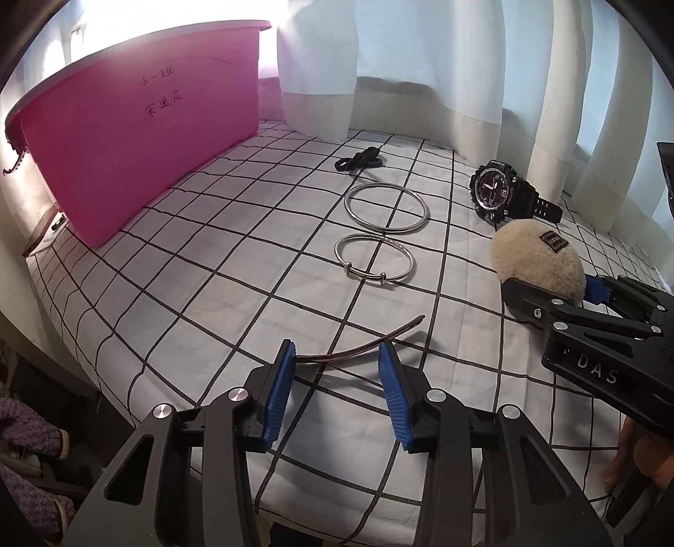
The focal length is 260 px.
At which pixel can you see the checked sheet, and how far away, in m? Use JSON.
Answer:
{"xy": [210, 274], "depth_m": 0.162}

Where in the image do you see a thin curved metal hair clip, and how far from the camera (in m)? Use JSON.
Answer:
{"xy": [406, 328], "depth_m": 0.136}

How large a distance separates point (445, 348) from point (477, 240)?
0.347ft

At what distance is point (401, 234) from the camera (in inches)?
7.46

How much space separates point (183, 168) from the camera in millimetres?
246

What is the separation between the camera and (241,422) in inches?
2.64

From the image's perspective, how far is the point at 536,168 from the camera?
0.23 meters

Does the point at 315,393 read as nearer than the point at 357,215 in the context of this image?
Yes

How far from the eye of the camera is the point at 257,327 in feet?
0.45

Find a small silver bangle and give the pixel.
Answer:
[371, 237]

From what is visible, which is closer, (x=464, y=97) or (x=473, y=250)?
(x=473, y=250)

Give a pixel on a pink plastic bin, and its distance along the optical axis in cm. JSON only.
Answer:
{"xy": [139, 139], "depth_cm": 16.9}

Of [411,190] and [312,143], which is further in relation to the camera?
[312,143]

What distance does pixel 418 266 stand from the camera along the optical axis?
0.551 ft

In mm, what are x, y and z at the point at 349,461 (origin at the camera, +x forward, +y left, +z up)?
(94, -5, -79)

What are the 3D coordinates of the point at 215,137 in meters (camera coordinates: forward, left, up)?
(0.266, 0.156, 0.184)

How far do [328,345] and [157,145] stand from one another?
261 mm

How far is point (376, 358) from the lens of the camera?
0.421ft

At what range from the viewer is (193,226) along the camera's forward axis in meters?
0.20

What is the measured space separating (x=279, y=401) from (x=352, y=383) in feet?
0.15
